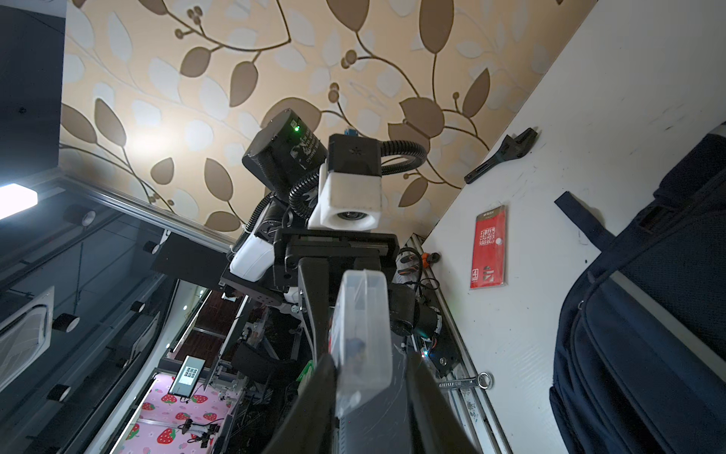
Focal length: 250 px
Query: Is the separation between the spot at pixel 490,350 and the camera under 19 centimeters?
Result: no
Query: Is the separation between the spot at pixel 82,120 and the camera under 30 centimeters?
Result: no
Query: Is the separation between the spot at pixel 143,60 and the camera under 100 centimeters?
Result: yes
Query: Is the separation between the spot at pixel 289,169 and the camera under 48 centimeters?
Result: yes
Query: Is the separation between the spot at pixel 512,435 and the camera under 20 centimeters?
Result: no
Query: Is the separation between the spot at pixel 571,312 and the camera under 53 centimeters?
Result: yes
